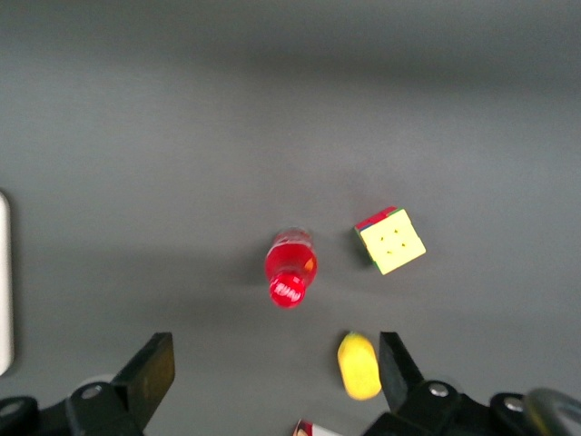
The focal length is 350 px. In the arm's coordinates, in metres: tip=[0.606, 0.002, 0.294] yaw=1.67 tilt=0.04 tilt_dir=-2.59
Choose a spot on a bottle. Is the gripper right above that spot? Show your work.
Bottle: pixel (291, 258)
Spot straight below the gripper: (285, 273)
Offset right in the image ≈ 0.004 m
Offset up in the image ≈ 0.003 m
Image right, in the arm's axes = (cos(yaw), sin(yaw)) = (cos(1.67), sin(1.67)) = (-0.099, 0.995)
Image up, in the arm's axes = (-sin(yaw), cos(yaw)) = (-0.995, -0.099)
Move = offset right × image right + offset up × image up = 0.004 × (-0.099, 0.995) + 0.003 × (-0.995, -0.099) = (-0.003, 0.004) m
New position = tip + move = (0.606, 0.002) + (-0.003, 0.004) = (0.603, 0.006) m
Length of the move = √((-0.003)² + 0.004²) = 0.005 m
Lined up (within 0.02 m)? 0.005 < 0.02, so yes
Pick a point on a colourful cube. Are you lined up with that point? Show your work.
Colourful cube: pixel (390, 238)
Spot straight below the gripper: (285, 273)
Offset right in the image ≈ 0.114 m
Offset up in the image ≈ 0.005 m
Image right, in the arm's axes = (cos(yaw), sin(yaw)) = (cos(1.67), sin(1.67)) = (-0.099, 0.995)
Image up, in the arm's axes = (-sin(yaw), cos(yaw)) = (-0.995, -0.099)
Move = offset right × image right + offset up × image up = 0.114 × (-0.099, 0.995) + 0.005 × (-0.995, -0.099) = (-0.016, 0.113) m
New position = tip + move = (0.606, 0.002) + (-0.016, 0.113) = (0.590, 0.115) m
Length of the move = √((-0.016)² + 0.113²) = 0.114 m
Lined up (within 0.02 m)? 0.114 ≥ 0.02, so no
